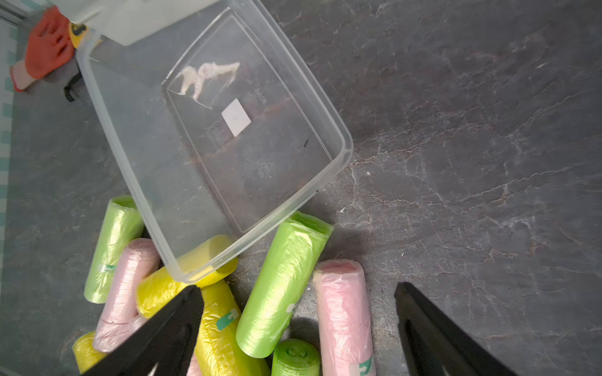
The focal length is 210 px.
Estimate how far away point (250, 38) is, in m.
0.29
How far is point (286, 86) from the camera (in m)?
0.27
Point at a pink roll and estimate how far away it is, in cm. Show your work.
Position in the image: (339, 281)
Opposite edges: (318, 321), (370, 315)
Size in pixels = √((370 − 318)² + (321 − 315)²) = 52 px
Actual size ≈ 4.9 cm
Distance = focal length × actual size / size in pixels = 210 × 4.9 / 52 = 19.8 cm
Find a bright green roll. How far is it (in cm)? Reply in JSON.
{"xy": [295, 354], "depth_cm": 22.4}
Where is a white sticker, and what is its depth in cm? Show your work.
Position in the image: (237, 119)
Opposite edges: (228, 105), (243, 129)
Size in pixels = √((243 − 228)² + (129 − 105)²) = 28 px
Actual size ≈ 4.0 cm
Distance = focal length × actual size / size in pixels = 210 × 4.0 / 28 = 30.0 cm
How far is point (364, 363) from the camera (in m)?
0.19
